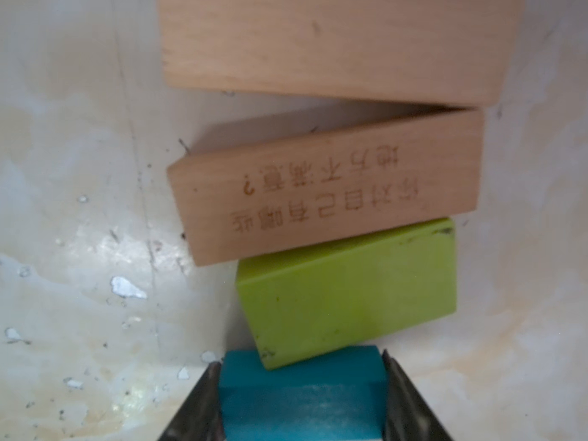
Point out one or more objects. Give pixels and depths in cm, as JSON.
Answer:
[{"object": "engraved tan bar", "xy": [324, 191], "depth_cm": 7.0}, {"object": "teal block", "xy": [300, 405], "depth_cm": 8.4}, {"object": "green block", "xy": [345, 291], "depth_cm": 8.1}]

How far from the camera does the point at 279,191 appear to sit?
0.069m

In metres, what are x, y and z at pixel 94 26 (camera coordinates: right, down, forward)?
(-0.046, -0.042, 0.066)

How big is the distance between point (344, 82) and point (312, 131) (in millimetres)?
19

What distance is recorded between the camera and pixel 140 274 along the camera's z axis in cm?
8.9

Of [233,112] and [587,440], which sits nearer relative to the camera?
[233,112]

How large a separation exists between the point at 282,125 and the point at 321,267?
0.038 m

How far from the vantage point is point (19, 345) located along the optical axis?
9.3 centimetres

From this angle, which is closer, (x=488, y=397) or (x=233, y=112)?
(x=233, y=112)

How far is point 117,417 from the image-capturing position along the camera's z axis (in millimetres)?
107

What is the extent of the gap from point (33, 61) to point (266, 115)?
0.181 ft

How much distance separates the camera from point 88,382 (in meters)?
0.100

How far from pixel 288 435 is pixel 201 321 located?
42mm

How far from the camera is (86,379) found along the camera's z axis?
100 mm

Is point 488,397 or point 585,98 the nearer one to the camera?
point 585,98

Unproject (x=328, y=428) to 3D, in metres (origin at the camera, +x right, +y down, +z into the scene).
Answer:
(0.010, 0.058, 0.086)

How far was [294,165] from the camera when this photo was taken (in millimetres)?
67

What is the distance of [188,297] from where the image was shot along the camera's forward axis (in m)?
0.093
